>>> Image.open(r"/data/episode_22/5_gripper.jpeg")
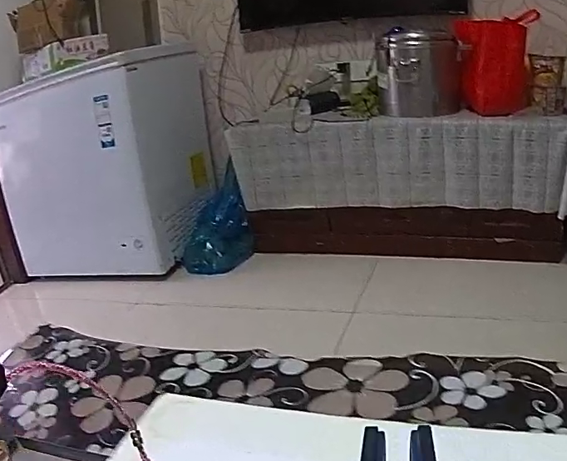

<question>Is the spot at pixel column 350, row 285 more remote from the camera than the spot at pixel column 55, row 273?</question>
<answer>No.</answer>
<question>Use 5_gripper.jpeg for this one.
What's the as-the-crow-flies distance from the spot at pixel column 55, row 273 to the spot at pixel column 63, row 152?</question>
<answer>Somewhere around 1.8 feet.</answer>
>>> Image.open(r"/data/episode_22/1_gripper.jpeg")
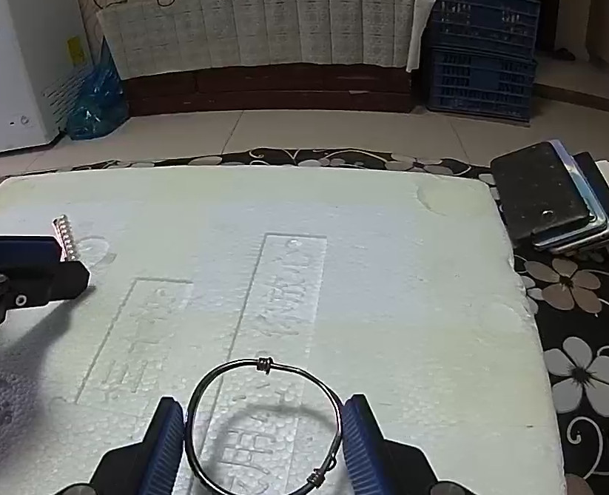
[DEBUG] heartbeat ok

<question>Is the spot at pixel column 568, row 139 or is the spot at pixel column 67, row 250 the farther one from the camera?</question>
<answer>Probably the spot at pixel column 568, row 139.</answer>
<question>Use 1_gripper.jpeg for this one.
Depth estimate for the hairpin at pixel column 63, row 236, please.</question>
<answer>0.7 feet or so.</answer>
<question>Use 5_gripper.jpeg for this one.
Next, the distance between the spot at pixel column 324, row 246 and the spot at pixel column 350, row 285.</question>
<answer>My estimate is 0.9 feet.</answer>
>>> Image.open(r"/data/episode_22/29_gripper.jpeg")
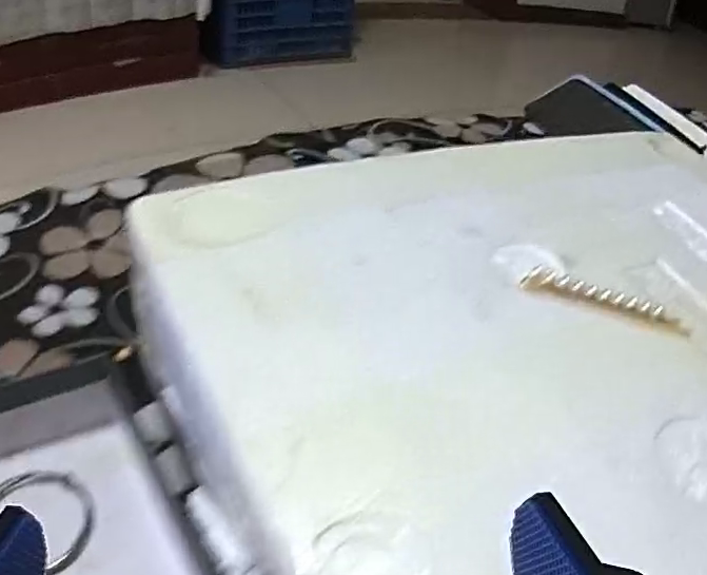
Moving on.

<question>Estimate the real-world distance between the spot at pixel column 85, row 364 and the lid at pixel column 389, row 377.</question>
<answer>~0.4 feet</answer>
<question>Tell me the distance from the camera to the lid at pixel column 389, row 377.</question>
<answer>About 0.6 feet from the camera.</answer>
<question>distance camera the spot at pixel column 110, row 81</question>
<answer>Around 5.0 feet.</answer>
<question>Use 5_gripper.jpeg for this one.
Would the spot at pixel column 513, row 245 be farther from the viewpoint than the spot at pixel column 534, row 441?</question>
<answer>Yes.</answer>
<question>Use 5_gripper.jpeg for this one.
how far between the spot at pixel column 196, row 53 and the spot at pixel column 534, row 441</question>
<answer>Around 6.9 feet, point to point.</answer>
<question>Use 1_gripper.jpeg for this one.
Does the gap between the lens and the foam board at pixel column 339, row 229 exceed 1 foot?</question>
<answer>No.</answer>
